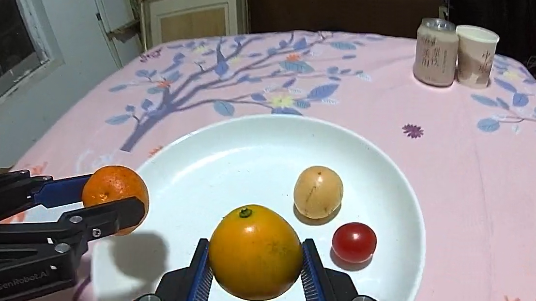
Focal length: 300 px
When the pale fruit at pixel (318, 190) is spotted after the paper cup during a straight side-to-side glance across the photo, toward which side, left or right, is the glance moving?
=> left
Starting at the camera, which would the arm touch after the shorter straight move, the paper cup or the red tomato at pixel (353, 243)?
=> the red tomato
Turned a quarter turn counterclockwise, would the pale fruit at pixel (318, 190) sit above the paper cup in the picture?
=> no
For the paper cup and the red tomato at pixel (353, 243) to be equally far from the camera by moving only the paper cup, should the paper cup go away from the camera or toward the camera?
=> toward the camera
